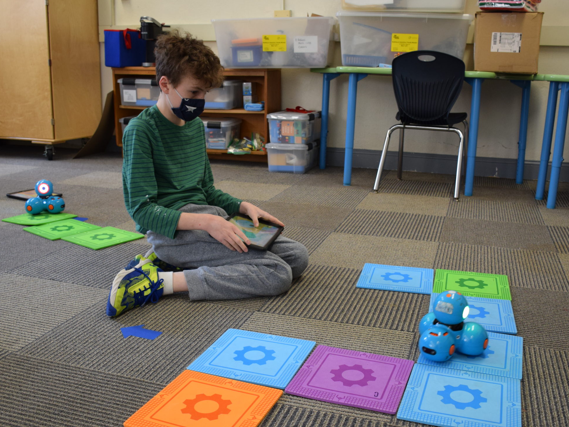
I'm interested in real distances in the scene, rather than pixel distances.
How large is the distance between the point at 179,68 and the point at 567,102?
6.45 ft

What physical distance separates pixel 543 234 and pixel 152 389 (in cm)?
176

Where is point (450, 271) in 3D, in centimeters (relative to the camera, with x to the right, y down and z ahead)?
(54, 19, 181)

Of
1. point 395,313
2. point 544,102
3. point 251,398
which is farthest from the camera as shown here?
point 544,102

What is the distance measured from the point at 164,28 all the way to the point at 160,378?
3251 millimetres

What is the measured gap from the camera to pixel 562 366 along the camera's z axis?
1.22 metres

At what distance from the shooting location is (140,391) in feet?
3.67

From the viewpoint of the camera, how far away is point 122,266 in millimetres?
1847

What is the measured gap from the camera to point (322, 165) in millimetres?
3714

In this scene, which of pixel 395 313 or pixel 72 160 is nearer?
pixel 395 313

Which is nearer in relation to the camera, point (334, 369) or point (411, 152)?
point (334, 369)

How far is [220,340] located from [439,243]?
111 cm

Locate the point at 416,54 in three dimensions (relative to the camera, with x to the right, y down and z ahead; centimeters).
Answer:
(66, -80, 279)

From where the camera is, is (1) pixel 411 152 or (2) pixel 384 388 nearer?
(2) pixel 384 388

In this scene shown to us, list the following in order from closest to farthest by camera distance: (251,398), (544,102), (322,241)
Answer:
(251,398)
(322,241)
(544,102)

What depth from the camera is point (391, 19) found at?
3206 millimetres

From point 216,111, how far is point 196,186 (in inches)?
82.2

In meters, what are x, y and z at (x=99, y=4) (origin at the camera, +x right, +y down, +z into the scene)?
(-1.33, -1.51, 4.10)

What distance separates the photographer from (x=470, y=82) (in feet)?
9.80

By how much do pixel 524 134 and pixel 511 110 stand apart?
0.72ft

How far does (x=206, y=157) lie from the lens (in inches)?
70.9

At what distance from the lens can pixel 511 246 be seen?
2.10 m

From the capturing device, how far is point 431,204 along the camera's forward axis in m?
2.75
